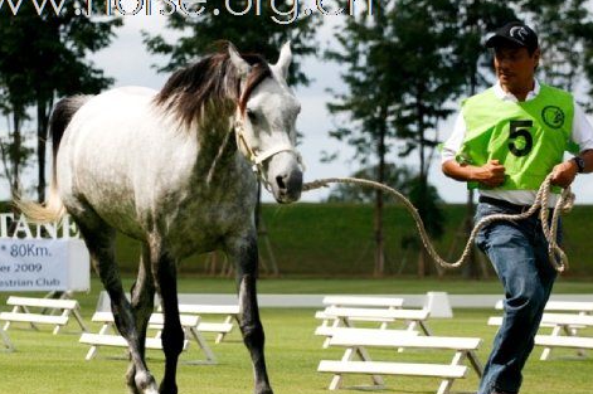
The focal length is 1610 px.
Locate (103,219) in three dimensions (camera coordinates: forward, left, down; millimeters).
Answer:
(12326, 1473, 173)

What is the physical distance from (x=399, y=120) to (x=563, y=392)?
46.4 meters

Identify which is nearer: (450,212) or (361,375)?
(361,375)

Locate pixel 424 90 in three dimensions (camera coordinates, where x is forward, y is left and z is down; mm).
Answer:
(61810, -4934, -4111)

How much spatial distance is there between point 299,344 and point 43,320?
3957mm

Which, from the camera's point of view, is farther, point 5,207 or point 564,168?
point 5,207

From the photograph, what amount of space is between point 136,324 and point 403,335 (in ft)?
14.7

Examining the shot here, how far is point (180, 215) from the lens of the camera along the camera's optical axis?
10683 mm

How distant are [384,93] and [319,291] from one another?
56.9 ft

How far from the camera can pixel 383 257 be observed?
203ft

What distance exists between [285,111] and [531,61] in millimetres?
1619

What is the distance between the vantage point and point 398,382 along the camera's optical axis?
55.2ft

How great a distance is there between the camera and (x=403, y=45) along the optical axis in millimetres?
61157

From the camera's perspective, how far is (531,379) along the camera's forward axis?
1708 cm

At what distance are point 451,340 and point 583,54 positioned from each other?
48.3 m

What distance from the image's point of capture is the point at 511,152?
403 inches

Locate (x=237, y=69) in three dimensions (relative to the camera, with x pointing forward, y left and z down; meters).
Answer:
(10.32, 0.38, -0.81)

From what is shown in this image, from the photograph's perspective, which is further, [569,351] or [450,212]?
[450,212]

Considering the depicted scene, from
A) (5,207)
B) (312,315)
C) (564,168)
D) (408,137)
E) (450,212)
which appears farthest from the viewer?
(450,212)

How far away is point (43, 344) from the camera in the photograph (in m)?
22.7

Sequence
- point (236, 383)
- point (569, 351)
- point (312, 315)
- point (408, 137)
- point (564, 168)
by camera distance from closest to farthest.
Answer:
1. point (564, 168)
2. point (236, 383)
3. point (569, 351)
4. point (312, 315)
5. point (408, 137)

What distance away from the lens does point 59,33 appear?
2278 inches

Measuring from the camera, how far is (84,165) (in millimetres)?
12185
